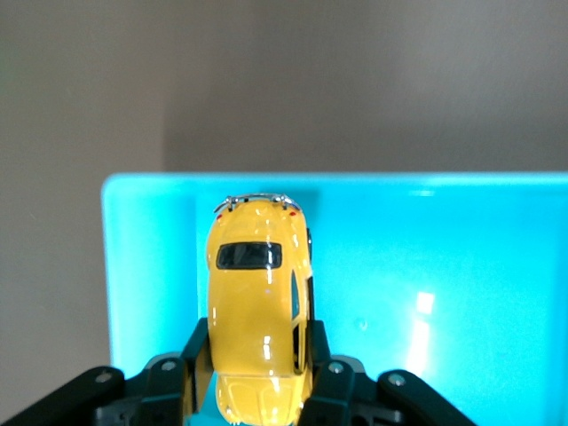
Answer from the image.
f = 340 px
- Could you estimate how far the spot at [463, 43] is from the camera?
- 24.7 centimetres
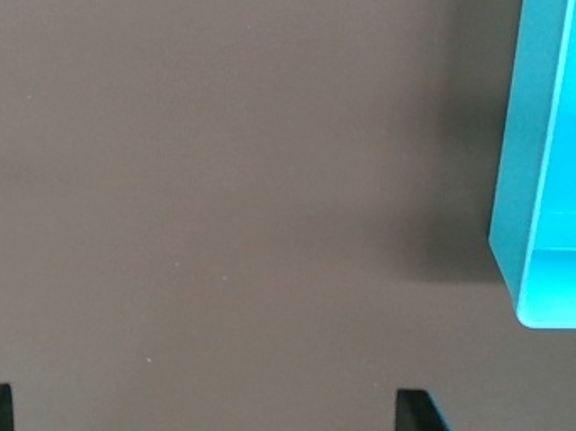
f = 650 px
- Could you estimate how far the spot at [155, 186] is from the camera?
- 52.6 centimetres
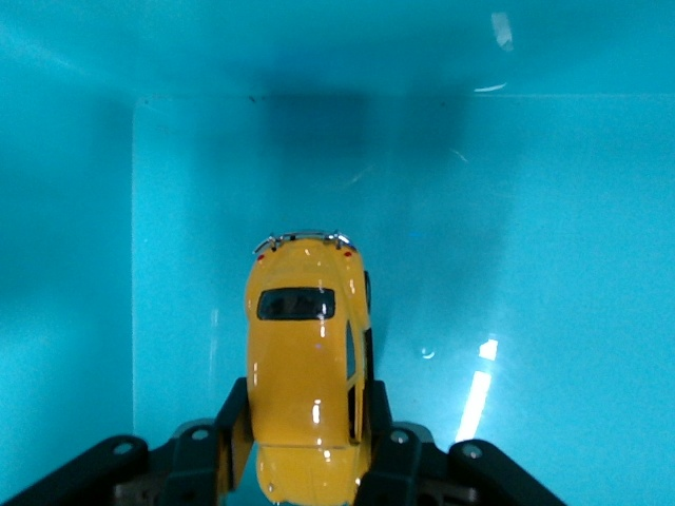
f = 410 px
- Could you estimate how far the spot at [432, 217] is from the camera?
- 17.8 centimetres
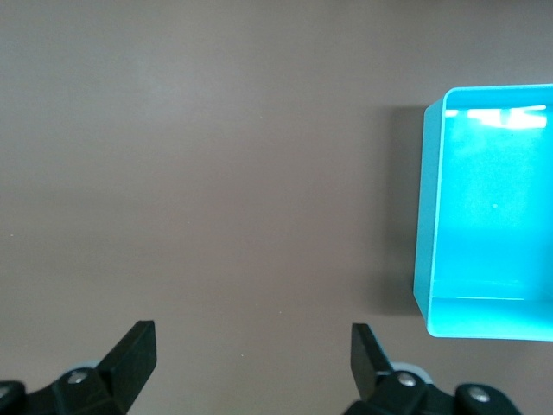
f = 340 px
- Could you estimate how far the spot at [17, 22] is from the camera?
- 53.0 centimetres
